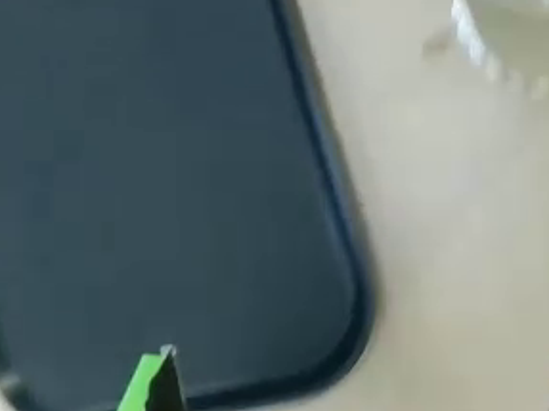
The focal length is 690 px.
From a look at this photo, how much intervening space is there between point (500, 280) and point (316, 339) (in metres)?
0.10

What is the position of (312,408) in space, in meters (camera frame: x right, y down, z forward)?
(0.019, 0.108, 0.355)

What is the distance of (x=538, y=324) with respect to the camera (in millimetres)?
313

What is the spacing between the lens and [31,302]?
417 mm

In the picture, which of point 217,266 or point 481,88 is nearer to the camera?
point 481,88

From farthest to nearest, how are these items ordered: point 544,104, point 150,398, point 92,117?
1. point 92,117
2. point 544,104
3. point 150,398

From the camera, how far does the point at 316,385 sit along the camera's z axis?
0.34 m

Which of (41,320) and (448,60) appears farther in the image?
(41,320)

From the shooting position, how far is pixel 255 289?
0.36 meters

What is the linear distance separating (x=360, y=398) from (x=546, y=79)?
18.6 cm

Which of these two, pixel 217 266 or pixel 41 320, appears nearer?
pixel 217 266

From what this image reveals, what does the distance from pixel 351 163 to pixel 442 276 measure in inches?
2.88

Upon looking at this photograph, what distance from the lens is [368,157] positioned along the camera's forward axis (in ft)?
1.12

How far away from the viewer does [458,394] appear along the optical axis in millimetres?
328

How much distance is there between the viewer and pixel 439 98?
328 mm

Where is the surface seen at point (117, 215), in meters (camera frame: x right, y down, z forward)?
(-0.091, 0.006, 0.392)

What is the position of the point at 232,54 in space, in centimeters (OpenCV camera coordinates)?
(-2.3, -8.2, 36.5)

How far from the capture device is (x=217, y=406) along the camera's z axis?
36.6 centimetres

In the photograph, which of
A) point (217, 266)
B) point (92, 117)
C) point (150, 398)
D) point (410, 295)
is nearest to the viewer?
point (150, 398)

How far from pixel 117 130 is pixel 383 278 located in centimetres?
17.4

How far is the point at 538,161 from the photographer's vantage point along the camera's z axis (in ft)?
1.02

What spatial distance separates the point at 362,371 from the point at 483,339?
64 mm

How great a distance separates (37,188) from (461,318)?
265 mm
